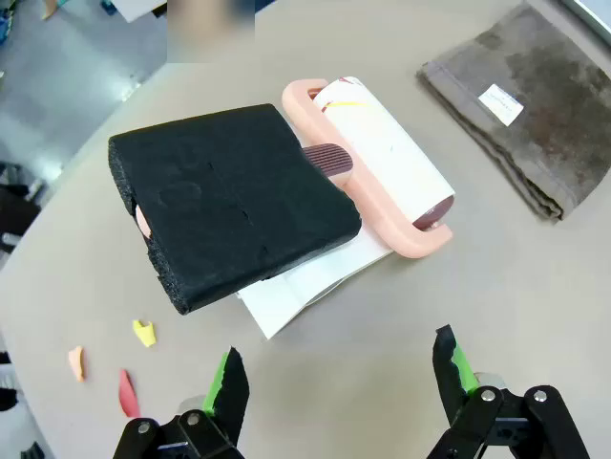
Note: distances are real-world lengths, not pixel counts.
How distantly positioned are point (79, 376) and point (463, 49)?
45.9 cm

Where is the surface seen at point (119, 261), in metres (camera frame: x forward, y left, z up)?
(0.278, 0.165, -0.024)

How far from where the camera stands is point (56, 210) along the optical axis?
12.00 inches

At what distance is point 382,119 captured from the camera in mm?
197

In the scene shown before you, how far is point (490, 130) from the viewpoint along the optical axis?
0.224 metres

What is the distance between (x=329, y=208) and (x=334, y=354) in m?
0.127

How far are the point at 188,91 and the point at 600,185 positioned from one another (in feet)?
1.229

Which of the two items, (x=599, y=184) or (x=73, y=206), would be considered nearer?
(x=599, y=184)

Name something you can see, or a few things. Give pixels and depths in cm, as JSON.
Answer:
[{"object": "pink lint roller", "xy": [383, 158], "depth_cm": 19.0}, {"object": "black foam block", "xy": [230, 201], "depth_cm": 13.1}]

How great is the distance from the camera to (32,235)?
1.012ft

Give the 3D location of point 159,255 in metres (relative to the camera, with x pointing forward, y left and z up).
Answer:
(0.113, 0.051, -0.007)

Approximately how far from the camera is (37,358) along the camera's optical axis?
0.283 meters

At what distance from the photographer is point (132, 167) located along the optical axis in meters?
0.123

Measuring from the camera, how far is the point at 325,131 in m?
0.194

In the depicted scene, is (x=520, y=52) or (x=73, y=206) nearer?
(x=520, y=52)

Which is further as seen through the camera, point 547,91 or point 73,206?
point 73,206

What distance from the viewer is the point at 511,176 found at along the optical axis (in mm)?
225

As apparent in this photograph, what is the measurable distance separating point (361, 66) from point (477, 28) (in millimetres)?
123
